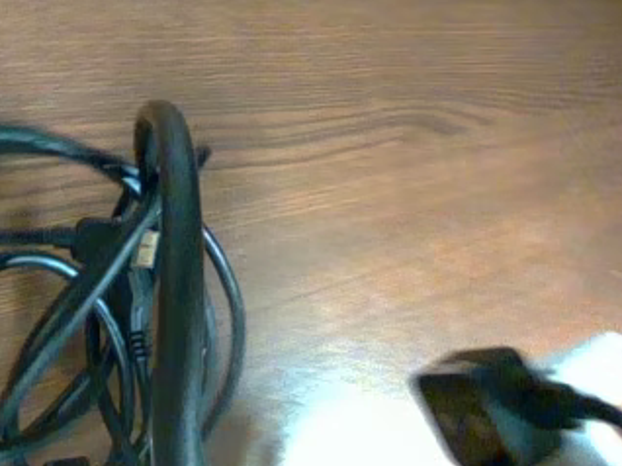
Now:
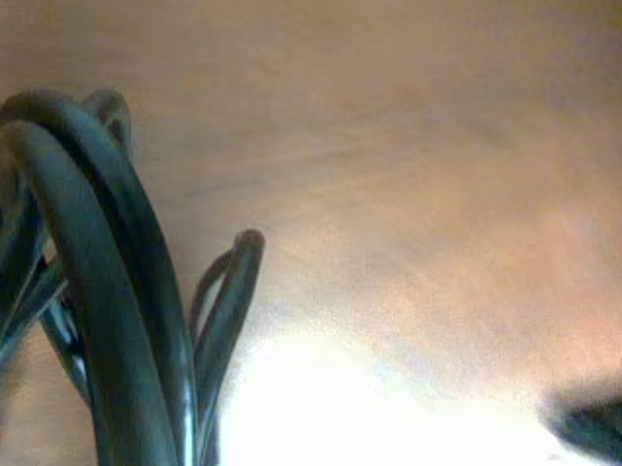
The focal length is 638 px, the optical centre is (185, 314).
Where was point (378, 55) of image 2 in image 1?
[308, 39]
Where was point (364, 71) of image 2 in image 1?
[290, 55]
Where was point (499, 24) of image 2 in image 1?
[461, 16]
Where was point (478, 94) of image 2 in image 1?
[431, 88]
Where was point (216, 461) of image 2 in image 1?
hidden
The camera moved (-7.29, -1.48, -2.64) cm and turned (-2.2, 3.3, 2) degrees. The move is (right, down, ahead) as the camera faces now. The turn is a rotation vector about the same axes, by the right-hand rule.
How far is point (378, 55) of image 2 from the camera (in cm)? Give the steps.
Same point in image 1: (308, 39)
Lens distortion: small
Corrected for the turn = (308, 39) rotated by (2.2, -3.3, -2) degrees = (262, 9)
Shift in x = 262 - 378 = -116 px
Pixels from centre = 262 - 185 = 77 px
Depth = (focal length * move right - pixels from centre * move ahead) / shift = (638 * (-7.29) - 77 * (-2.64)) / (-116) = (-4651.02 - (-203.28)) / (-116) = -4447.74 / (-116) = 38.3 cm
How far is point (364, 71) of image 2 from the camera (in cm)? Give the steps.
Same point in image 1: (290, 55)
Lens distortion: small
Corrected for the turn = (290, 55) rotated by (2.2, -3.3, -2) degrees = (244, 25)
Shift in x = 244 - 364 = -120 px
Pixels from centre = 244 - 185 = 59 px
Depth = (focal length * move right - pixels from centre * move ahead) / shift = (638 * (-7.29) - 59 * (-2.64)) / (-120) = (-4651.02 - (-155.76)) / (-120) = -4495.26 / (-120) = 37.5 cm
